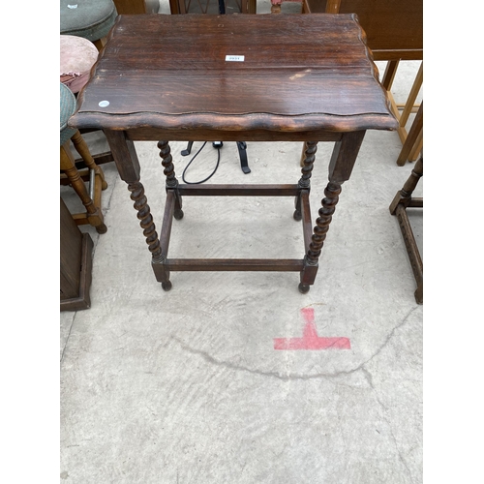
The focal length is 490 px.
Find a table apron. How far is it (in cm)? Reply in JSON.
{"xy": [229, 135], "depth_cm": 95.1}
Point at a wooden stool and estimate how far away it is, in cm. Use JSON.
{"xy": [74, 172], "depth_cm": 134.3}
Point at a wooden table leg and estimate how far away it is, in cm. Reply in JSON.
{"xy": [330, 200], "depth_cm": 108.8}
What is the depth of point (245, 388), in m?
1.227
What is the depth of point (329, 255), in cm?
146.6
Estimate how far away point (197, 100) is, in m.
0.929
